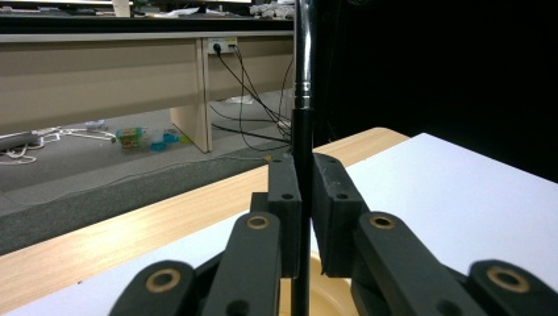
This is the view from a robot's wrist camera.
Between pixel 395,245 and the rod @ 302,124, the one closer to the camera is pixel 395,245.
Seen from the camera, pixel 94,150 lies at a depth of 1.71m.
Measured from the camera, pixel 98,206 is 1.30m away.
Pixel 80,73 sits 1.20m from the camera.
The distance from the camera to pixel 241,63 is 1.56m.
